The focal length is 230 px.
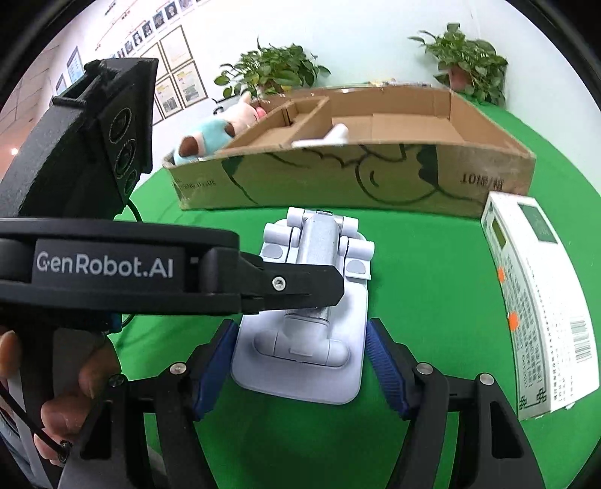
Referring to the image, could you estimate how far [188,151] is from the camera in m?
0.22

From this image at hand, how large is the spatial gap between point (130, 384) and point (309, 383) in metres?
0.08

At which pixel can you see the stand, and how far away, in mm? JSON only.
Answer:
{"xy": [319, 357], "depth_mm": 104}

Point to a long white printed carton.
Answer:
(541, 301)

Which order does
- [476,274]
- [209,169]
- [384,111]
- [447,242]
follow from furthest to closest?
[384,111], [209,169], [447,242], [476,274]

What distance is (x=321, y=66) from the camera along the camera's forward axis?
3.056ft

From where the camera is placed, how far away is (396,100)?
0.37 m

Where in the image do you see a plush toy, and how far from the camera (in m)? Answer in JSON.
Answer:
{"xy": [210, 139], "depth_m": 0.249}

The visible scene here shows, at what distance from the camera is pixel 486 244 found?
15.4 centimetres

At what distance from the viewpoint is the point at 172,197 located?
34.5 centimetres

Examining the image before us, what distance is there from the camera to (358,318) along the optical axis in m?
0.12

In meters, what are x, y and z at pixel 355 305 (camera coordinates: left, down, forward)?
(-0.030, 0.025, 0.122)

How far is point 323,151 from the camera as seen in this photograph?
178 mm

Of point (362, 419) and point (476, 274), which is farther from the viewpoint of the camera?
point (476, 274)

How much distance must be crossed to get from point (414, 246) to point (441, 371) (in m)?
0.10

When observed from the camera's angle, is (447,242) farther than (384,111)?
No

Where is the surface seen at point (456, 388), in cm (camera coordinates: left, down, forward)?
(-5.8, 4.8, 6.2)

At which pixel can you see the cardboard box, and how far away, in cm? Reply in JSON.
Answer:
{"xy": [338, 181], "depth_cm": 19.8}

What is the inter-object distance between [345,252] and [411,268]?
0.212ft

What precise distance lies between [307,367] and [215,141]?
0.904 feet

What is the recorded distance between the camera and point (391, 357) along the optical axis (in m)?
0.08
